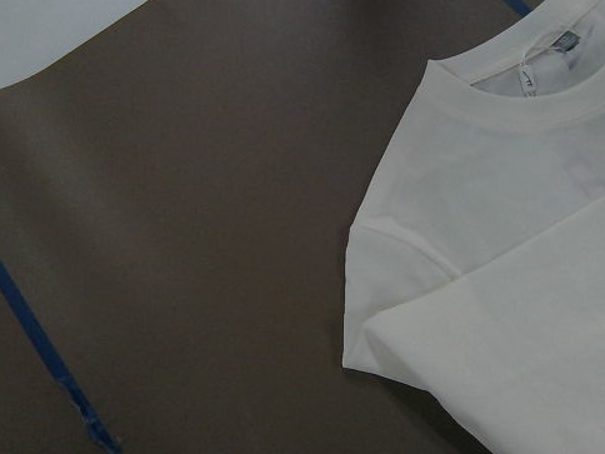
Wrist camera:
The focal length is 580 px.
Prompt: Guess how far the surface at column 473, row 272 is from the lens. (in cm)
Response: Approximately 35.7 centimetres.

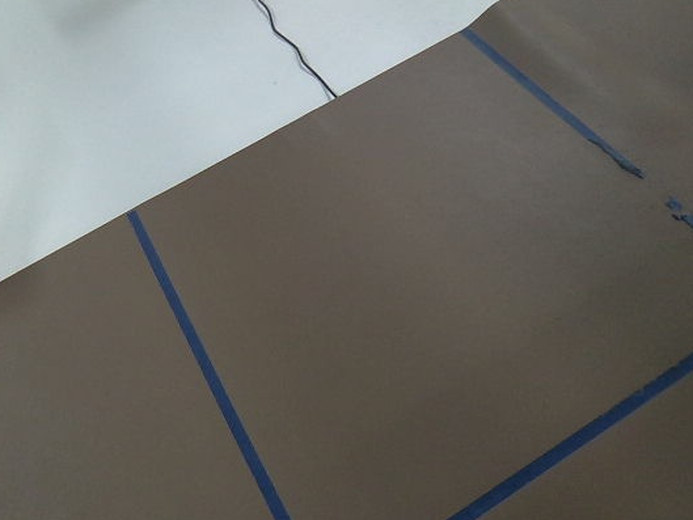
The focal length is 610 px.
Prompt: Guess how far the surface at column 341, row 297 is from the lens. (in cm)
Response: Approximately 51.9 centimetres.

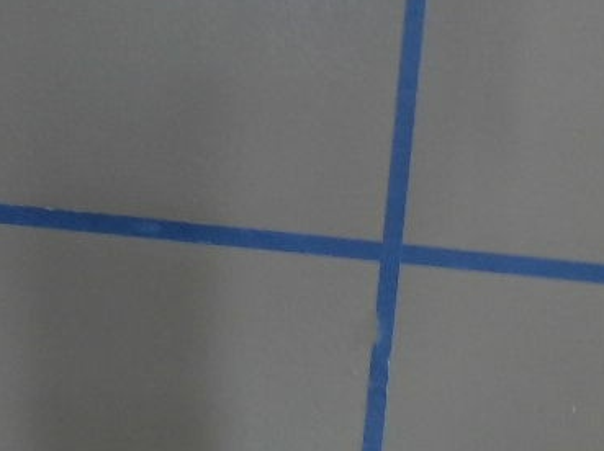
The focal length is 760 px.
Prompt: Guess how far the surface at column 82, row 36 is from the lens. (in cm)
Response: Approximately 37.9 centimetres.

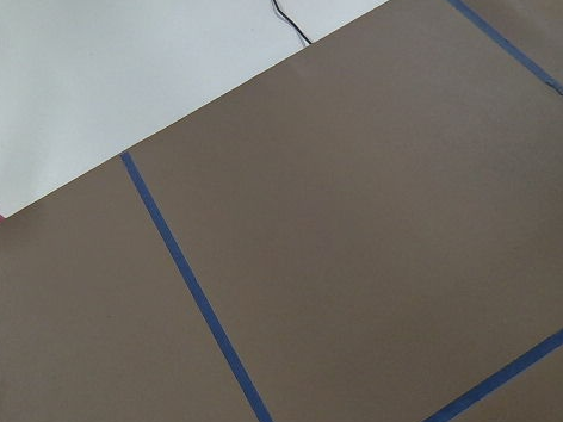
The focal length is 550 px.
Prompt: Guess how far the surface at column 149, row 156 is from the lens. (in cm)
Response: Approximately 60.1 centimetres.

